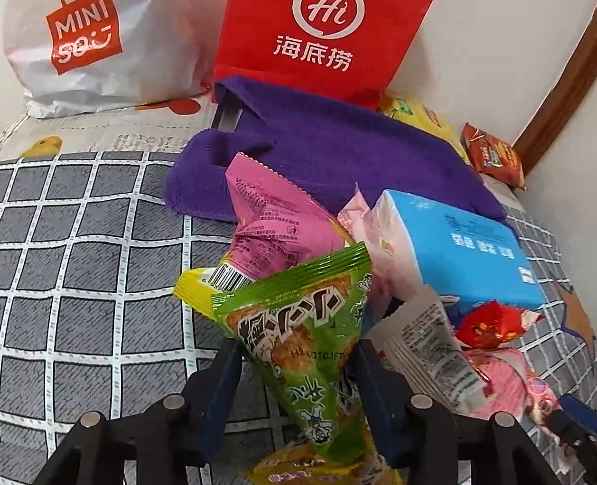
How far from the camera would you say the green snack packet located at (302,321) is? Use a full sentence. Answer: The green snack packet located at (302,321) sits 0.102 metres from the camera.
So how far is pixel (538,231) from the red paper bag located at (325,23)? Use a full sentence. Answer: The 3D distance between pixel (538,231) and the red paper bag located at (325,23) comes to 0.503 metres.
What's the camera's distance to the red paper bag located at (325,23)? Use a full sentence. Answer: Seen from the camera, the red paper bag located at (325,23) lies at a depth of 0.274 metres.
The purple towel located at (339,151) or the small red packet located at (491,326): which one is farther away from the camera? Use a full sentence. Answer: Between the purple towel located at (339,151) and the small red packet located at (491,326), the more distant from the lens is the purple towel.
